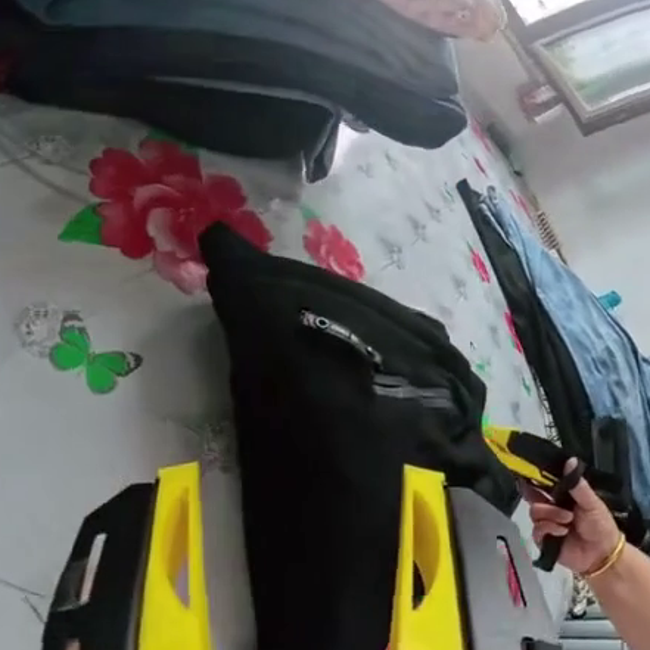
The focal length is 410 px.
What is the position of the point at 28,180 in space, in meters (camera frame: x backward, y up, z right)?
(-0.208, 0.098, -0.167)

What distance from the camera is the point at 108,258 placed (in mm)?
225

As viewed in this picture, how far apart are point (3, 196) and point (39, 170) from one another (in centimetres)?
3.2

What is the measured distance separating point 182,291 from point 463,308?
1.449ft

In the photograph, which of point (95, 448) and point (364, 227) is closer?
point (95, 448)

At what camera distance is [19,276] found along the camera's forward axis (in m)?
0.18

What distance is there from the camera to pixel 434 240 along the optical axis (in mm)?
624

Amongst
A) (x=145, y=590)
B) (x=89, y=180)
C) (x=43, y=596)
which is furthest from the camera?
(x=89, y=180)

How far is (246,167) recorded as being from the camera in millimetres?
359

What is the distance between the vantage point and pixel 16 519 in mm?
133

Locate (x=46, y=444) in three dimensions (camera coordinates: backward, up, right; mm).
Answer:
(-158, -45, -127)

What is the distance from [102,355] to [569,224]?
2213 mm

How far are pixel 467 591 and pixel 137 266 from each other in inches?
9.36

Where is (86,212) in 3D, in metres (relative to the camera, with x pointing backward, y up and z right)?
(-0.228, 0.076, -0.138)

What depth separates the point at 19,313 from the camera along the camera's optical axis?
17.5 cm

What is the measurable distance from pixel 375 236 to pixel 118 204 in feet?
0.96

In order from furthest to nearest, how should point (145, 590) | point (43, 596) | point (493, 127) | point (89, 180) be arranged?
1. point (493, 127)
2. point (89, 180)
3. point (43, 596)
4. point (145, 590)

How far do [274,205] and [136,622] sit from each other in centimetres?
34.3

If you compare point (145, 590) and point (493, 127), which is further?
point (493, 127)

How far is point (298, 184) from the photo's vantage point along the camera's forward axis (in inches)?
16.02

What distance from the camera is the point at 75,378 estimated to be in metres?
0.18

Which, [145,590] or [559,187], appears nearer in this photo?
[145,590]

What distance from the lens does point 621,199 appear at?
171.8 cm
